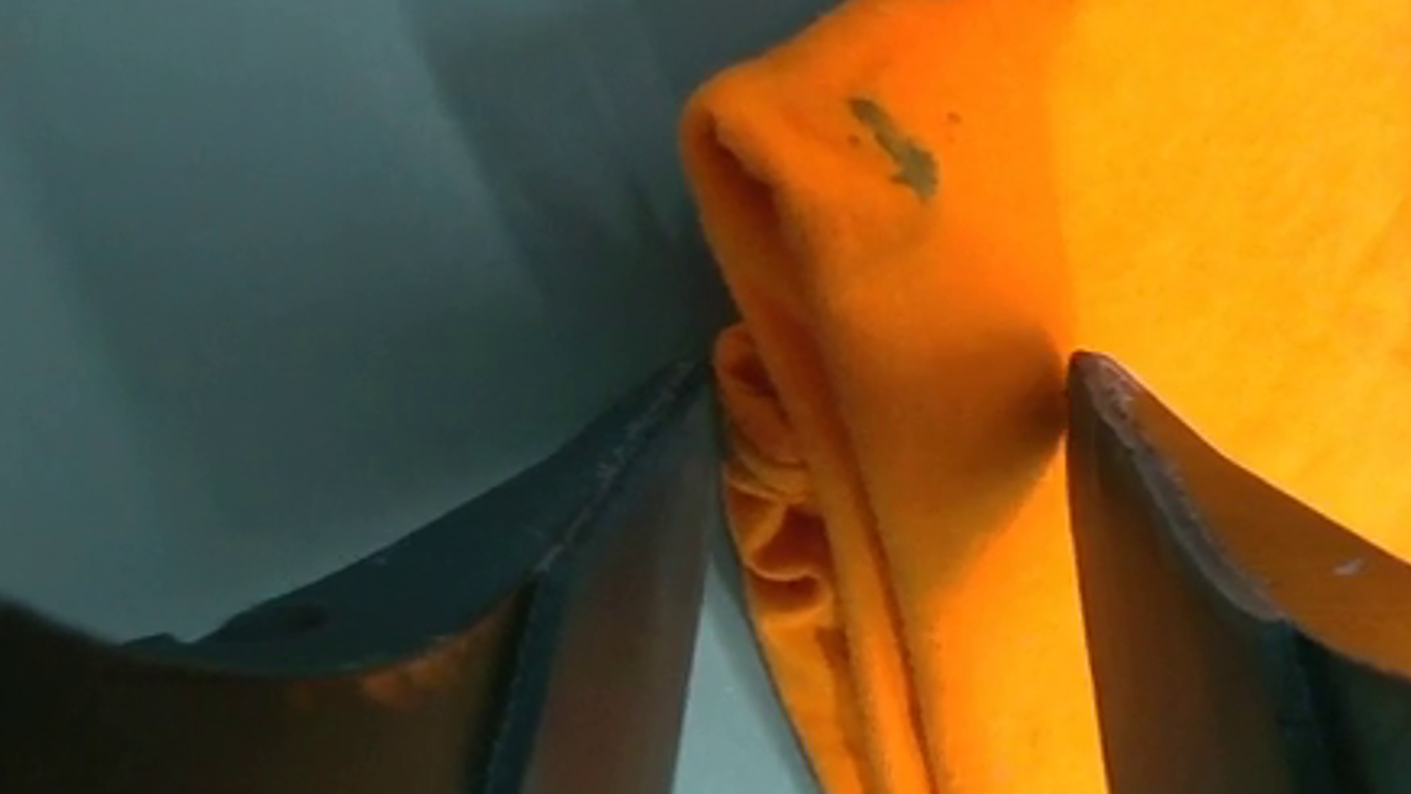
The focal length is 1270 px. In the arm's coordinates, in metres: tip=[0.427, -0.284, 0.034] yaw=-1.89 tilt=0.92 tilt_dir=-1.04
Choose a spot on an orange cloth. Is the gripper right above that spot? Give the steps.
Orange cloth: pixel (1280, 111)
Spot straight below the gripper: (883, 387)
Offset right in the picture ≈ 0.064 m
Offset up in the picture ≈ 0.027 m
Picture right, in the arm's axes = (cos(yaw), sin(yaw)) = (cos(-1.89), sin(-1.89)) = (-0.314, -0.949)
Picture up, in the arm's axes = (-sin(yaw), cos(yaw)) = (0.949, -0.314)
Move = offset right × picture right + offset up × picture up = 0.064 × (-0.314, -0.949) + 0.027 × (0.949, -0.314) = (0.006, -0.069) m
Target = tip + move = (0.427, -0.284) + (0.006, -0.069) = (0.433, -0.353) m
Length of the move = √(0.006² + (-0.069)²) = 0.069 m
Lined up (within 0.02 m)? 0.069 ≥ 0.02, so no
